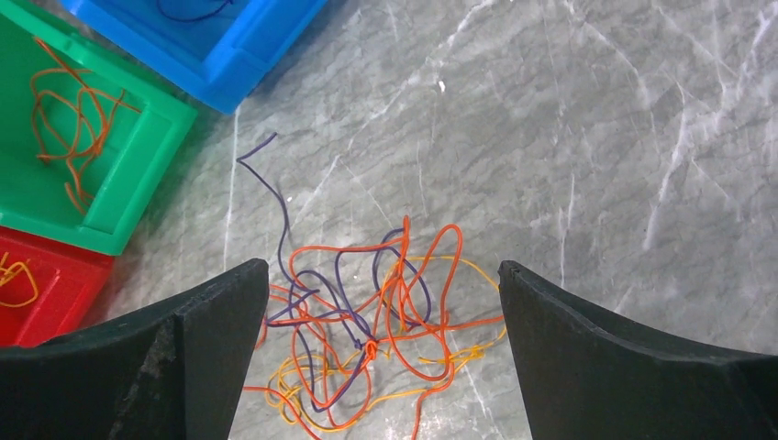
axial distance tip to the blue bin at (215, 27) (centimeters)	22.8
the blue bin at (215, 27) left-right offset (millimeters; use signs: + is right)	-136
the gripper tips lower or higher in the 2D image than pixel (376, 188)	lower
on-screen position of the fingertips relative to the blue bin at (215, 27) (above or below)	below
